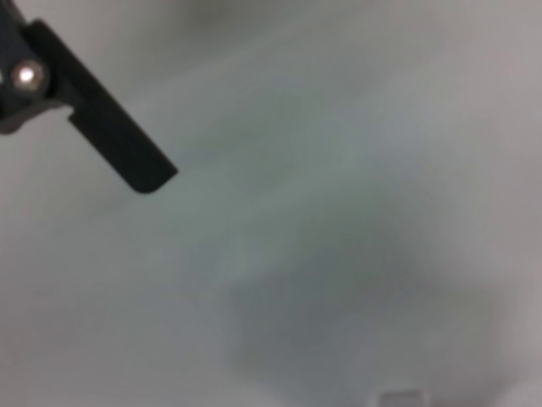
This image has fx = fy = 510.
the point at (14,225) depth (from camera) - 20.6 cm.
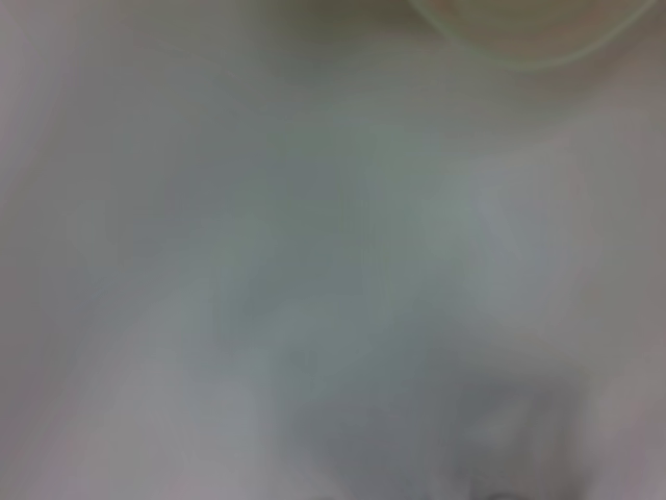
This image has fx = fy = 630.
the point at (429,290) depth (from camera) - 20.4 cm.
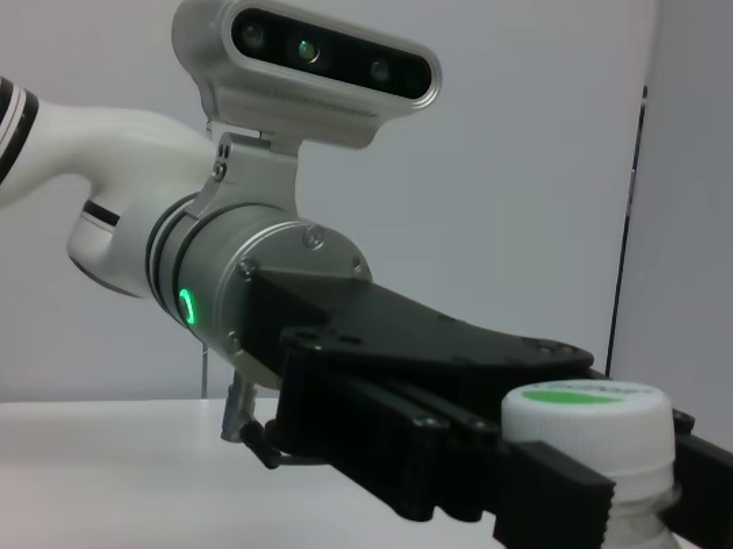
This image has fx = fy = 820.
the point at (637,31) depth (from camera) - 74.6 cm.
